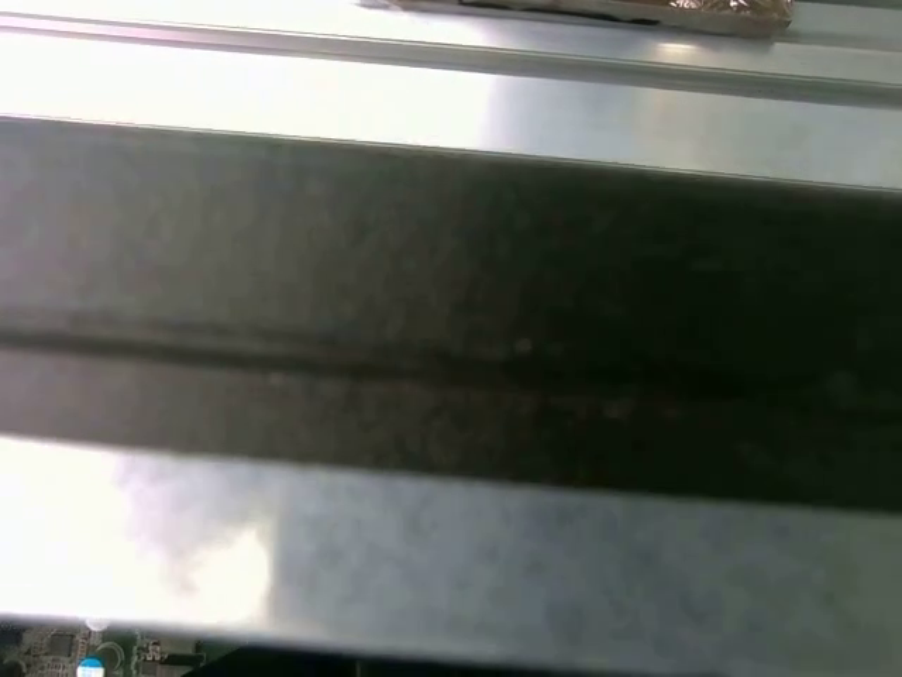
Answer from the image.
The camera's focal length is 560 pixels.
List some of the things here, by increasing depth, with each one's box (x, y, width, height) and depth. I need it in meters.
1. silver metal bar: [0, 32, 902, 157]; 0.201 m
2. silver metal bar: [0, 14, 902, 93]; 0.204 m
3. silver metal bar: [0, 0, 902, 87]; 0.205 m

